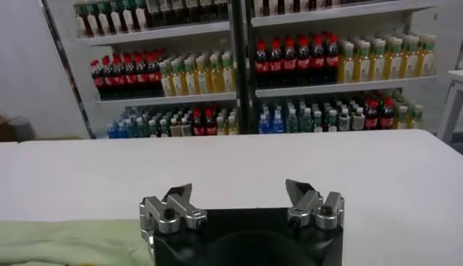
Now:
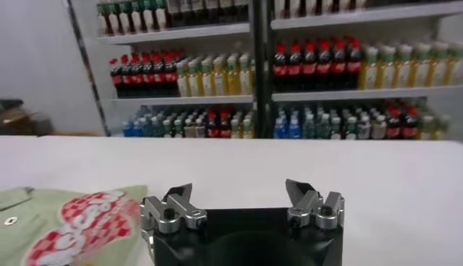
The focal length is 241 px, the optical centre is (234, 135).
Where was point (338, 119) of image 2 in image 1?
[319, 112]
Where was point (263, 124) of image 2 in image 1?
[248, 120]
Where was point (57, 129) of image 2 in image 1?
[39, 134]
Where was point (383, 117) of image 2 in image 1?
[362, 109]
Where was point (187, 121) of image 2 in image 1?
[172, 121]
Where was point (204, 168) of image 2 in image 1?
[188, 165]
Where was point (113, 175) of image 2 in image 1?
[99, 176]
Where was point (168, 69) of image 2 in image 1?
[151, 69]
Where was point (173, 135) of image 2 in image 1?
[159, 135]
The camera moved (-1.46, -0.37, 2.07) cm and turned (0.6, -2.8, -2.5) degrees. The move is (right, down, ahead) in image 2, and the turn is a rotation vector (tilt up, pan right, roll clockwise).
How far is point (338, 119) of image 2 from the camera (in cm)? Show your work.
Match in image 1: (319, 112)
Lens distortion: small
With the camera's turn undone = (319, 112) rotated by (-0.6, 2.8, 2.5) degrees = (333, 118)
Shift in x = 333 − 338 = -5 px, too small to triangulate
Depth by eye ≈ 126.4 cm
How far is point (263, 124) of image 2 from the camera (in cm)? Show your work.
Match in image 1: (248, 120)
Lens distortion: small
With the camera's turn undone = (248, 120) rotated by (-0.6, 2.8, 2.5) degrees = (260, 123)
Shift in x = 260 − 263 = -3 px, too small to triangulate
Depth by eye ≈ 129.8 cm
